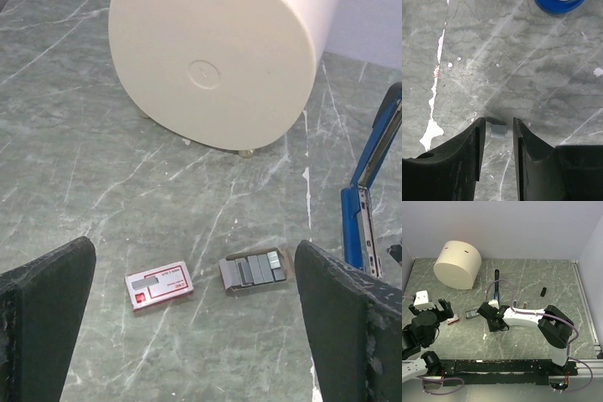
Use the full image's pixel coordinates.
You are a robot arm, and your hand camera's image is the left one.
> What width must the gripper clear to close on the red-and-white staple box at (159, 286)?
About 3.5cm.
